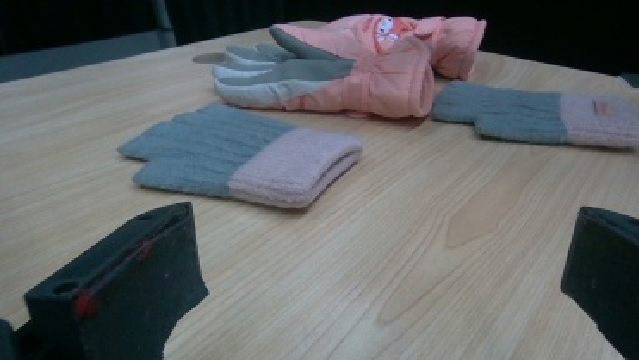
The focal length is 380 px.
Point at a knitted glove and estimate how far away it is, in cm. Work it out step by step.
Pixel: (298, 80)
Opposite edges: (214, 73), (433, 79)
Size in the image = sqrt((433 - 214)^2 + (79 - 73)^2) = 219 px
Physical size ≈ 19.6 cm
Depth = focal length * physical size / size in the image = 380 * 19.6 / 219 = 34.0 cm
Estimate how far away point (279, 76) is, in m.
0.319
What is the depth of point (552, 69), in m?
0.439
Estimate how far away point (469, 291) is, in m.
0.167
